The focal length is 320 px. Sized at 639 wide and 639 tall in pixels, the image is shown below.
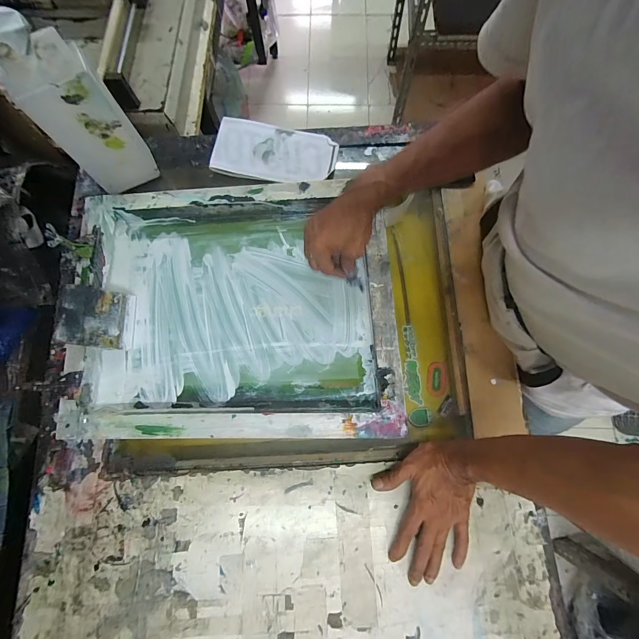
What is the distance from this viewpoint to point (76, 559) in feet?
1.417

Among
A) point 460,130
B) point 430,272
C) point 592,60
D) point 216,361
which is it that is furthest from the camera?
point 430,272

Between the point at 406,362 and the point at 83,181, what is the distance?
639mm

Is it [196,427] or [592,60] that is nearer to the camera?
[592,60]

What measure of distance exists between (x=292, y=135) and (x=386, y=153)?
0.171 meters

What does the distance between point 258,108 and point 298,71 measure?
326 millimetres

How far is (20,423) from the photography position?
0.648m

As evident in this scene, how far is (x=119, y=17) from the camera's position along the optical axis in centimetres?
60.8

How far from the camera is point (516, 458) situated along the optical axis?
341 mm

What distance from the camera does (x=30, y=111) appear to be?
15.67 inches

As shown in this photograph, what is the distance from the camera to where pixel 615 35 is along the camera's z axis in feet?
0.515

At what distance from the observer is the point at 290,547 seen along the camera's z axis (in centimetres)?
43.7

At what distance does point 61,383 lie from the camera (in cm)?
43.7

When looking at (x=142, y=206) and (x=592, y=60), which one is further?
(x=142, y=206)

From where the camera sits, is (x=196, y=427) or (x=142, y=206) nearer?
(x=196, y=427)

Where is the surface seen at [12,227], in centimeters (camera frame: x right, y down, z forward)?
(-53.3, -15.9, 56.1)

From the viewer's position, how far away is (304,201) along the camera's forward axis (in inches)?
19.00

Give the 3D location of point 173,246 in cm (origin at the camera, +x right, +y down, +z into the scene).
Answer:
(-23.4, -11.7, 51.7)

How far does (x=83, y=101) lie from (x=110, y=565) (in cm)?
60.7

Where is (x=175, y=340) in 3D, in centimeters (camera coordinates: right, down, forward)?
(-21.5, 3.1, 48.1)

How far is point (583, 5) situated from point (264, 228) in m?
0.410

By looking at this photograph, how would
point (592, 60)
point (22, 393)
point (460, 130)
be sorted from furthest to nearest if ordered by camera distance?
point (22, 393)
point (460, 130)
point (592, 60)

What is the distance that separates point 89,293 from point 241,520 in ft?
1.248
